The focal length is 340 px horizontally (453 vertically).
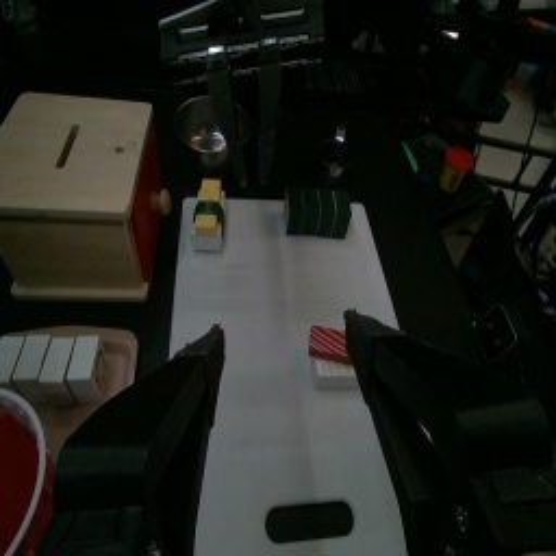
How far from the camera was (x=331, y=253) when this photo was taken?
0.461m

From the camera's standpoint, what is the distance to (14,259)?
0.352 metres

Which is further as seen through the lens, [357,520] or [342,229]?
[342,229]

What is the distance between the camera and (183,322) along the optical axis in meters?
0.385

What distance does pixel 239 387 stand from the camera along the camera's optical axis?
35.5cm

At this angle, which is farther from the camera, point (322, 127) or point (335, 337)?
point (322, 127)

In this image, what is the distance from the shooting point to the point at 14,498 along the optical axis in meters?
0.223

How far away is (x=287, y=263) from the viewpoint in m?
0.443

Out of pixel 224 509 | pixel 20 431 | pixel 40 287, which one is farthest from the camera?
pixel 40 287

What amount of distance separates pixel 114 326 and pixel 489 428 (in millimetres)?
380

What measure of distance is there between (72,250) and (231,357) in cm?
18.4

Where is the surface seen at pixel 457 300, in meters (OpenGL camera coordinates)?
(0.235, -0.020, -0.446)

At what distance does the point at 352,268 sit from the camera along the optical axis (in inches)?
17.81

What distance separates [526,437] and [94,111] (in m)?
0.458

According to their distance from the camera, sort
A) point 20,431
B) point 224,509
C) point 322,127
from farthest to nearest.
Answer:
point 322,127
point 224,509
point 20,431

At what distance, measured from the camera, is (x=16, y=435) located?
0.741ft

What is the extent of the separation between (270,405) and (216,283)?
5.27 inches

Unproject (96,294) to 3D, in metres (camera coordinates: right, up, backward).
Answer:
(-0.209, -0.011, -0.387)

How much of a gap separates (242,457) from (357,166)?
0.398 meters

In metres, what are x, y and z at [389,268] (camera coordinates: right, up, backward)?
(0.150, 0.013, -0.461)

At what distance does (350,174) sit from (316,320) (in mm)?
231

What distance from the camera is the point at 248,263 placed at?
43.7 cm

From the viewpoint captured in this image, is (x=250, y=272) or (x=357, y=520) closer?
(x=357, y=520)
